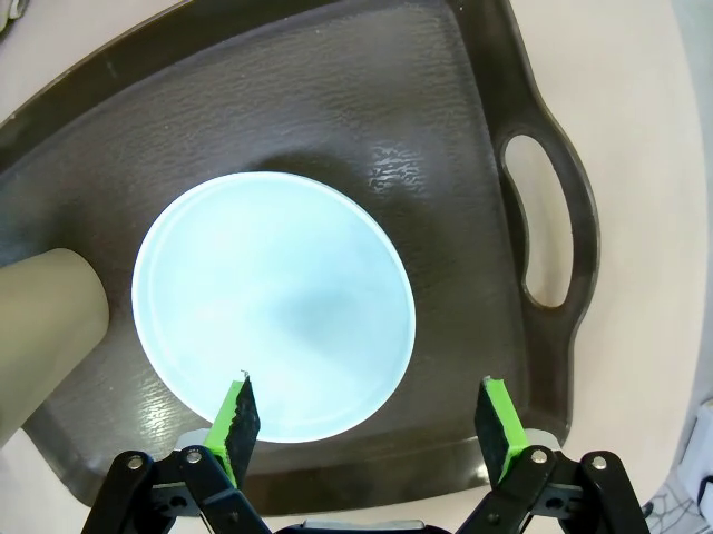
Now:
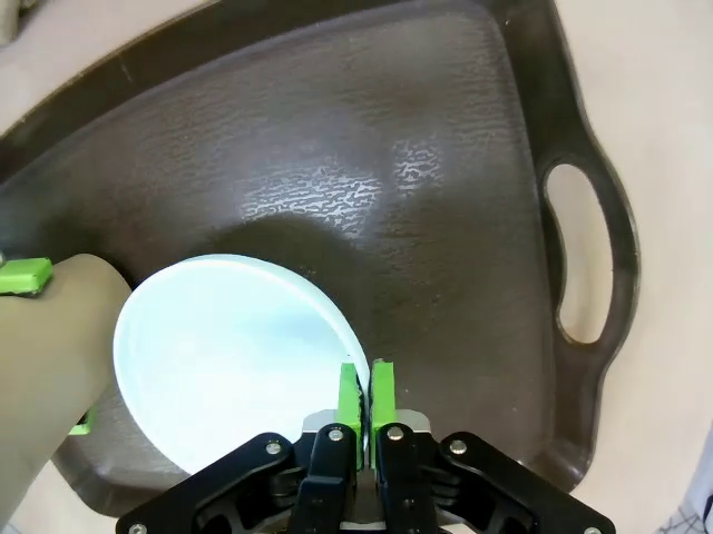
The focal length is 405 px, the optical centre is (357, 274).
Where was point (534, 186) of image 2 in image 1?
[492, 159]
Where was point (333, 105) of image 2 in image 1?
[302, 91]
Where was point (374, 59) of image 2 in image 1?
[339, 48]
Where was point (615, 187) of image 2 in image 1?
[568, 154]
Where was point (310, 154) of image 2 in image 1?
[282, 137]
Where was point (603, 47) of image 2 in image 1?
[554, 28]
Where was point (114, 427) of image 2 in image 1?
[103, 417]
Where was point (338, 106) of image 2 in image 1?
[306, 92]
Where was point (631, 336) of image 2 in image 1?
[599, 302]
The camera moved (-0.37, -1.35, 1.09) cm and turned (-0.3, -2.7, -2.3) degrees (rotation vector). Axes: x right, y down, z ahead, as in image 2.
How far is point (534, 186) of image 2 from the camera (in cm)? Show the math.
Match in image 1: (492, 159)
Lens distortion: too large to triangulate
Depth by eye ≈ 16.2 cm
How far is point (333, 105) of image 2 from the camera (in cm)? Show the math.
Match in image 1: (302, 91)
Lens distortion: too large to triangulate
Depth by eye ≈ 15.6 cm
